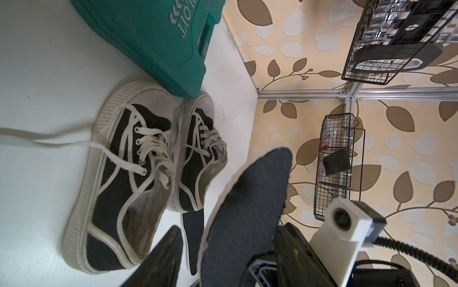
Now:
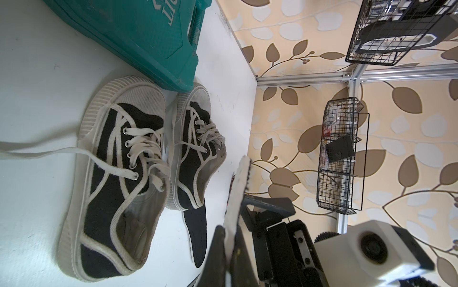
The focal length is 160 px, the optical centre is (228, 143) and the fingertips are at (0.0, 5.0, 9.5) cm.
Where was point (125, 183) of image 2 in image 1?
[134, 177]
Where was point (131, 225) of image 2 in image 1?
[133, 222]
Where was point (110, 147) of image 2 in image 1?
[123, 143]
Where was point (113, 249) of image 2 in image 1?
[118, 241]
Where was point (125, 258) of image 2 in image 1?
[128, 251]
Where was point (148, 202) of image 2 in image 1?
[151, 200]
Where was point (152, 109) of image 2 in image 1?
[161, 112]
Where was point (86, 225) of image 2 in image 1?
[94, 215]
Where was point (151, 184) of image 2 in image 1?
[157, 182]
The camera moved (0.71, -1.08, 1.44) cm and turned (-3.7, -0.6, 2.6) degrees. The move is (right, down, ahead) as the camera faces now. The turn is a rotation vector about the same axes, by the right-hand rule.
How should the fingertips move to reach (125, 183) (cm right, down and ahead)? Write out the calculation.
Match in image 1: (134, 177)
Lens distortion: small
Without the rotation = (134, 177) rotated by (3.7, 0.6, -2.6) degrees = (139, 170)
Parallax in x = 139 − 125 = 14 px
Pixels from centre = 139 − 228 = -89 px
Depth = (focal length × move right − pixels from centre × move ahead) ÷ parallax = (160 × 0.71 − (-89) × 1.44) ÷ 14 = (113.6 − (-128.16)) ÷ 14 = 241.76 ÷ 14 = 17.3 cm
Right of the camera ≈ -11.2 cm
Down from the camera ≈ 4.0 cm
From the fingertips = (right, down, depth) − fingertips = (-11.2, 4.0, 17.3) − (0.0, 5.0, 9.5) = (-11.2, -1.0, 7.8) cm
Is that point where the fingertips would close? no
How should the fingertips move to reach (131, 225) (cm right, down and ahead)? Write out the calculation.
Match in image 1: (133, 222)
Lens distortion: small
Without the rotation = (133, 222) rotated by (3.7, 0.6, -2.6) degrees = (141, 213)
Parallax in y = 213 − 225 = -12 px
Pixels from centre = 213 − 143 = 70 px
Depth = (focal length × move down − pixels from centre × move ahead) ÷ parallax = (160 × (-1.08) − 70 × 1.44) ÷ (-12) = (-172.8 − 100.8) ÷ (-12) = -273.6 ÷ (-12) = 22.8 cm
Right of the camera ≈ -13.9 cm
Down from the camera ≈ 10.9 cm
From the fingertips = (right, down, depth) − fingertips = (-13.9, 10.9, 22.8) − (0.0, 5.0, 9.5) = (-13.9, 5.9, 13.3) cm
Is that point where the fingertips would close? no
